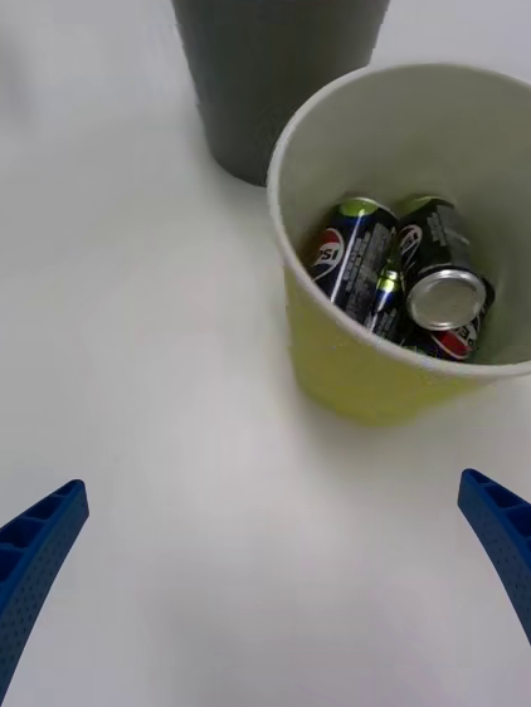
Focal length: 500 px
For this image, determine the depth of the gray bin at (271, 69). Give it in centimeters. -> Around 39.3cm.
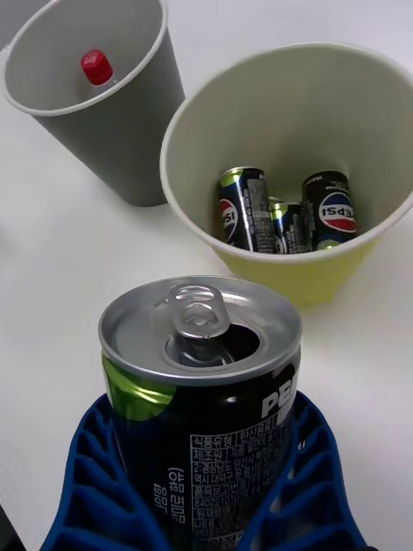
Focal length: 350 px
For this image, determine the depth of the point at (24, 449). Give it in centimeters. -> Around 45.3cm.
